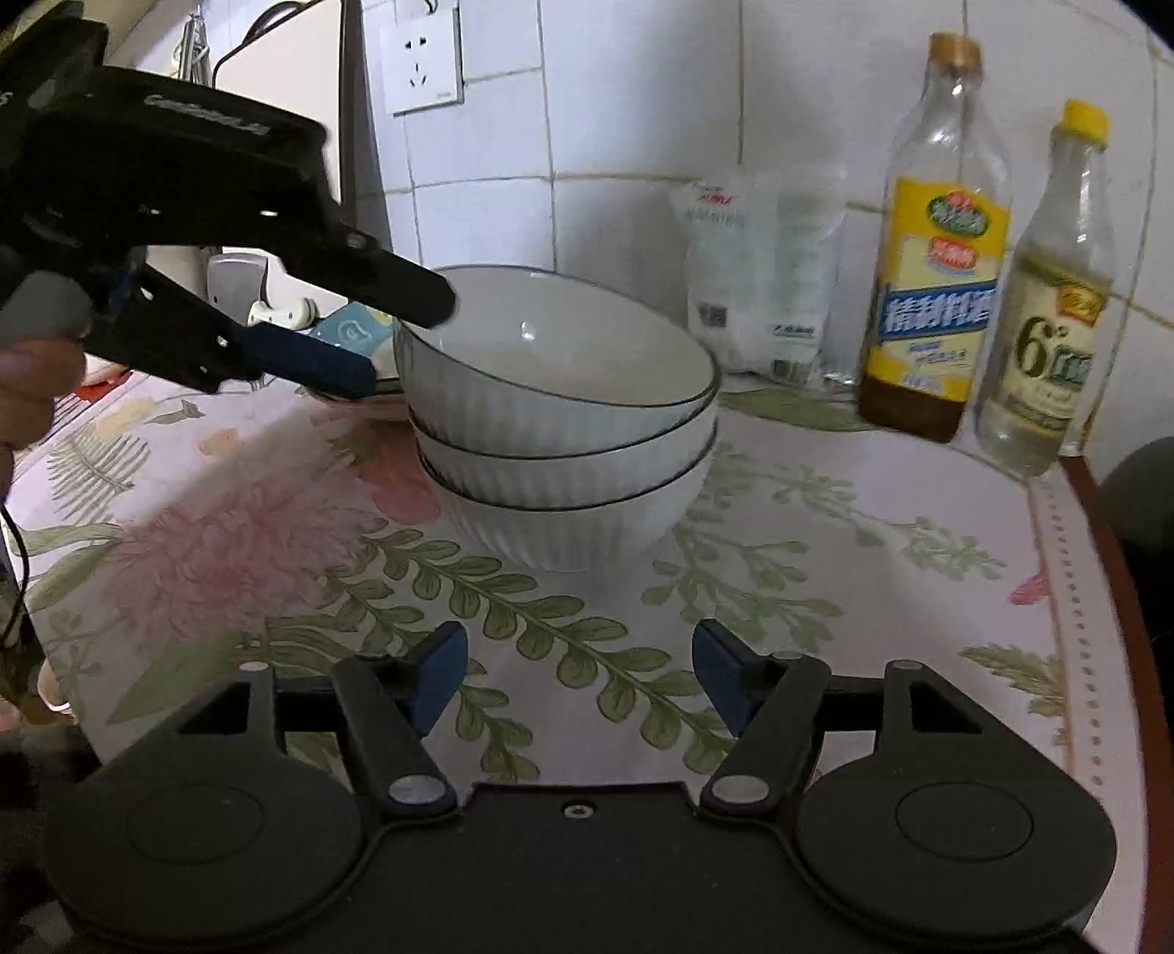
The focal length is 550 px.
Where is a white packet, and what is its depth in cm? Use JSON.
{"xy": [764, 236], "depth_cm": 30.7}
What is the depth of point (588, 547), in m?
0.190
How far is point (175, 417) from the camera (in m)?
0.384
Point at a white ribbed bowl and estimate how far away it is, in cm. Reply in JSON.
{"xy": [609, 475], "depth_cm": 17.0}
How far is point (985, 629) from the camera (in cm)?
18.7
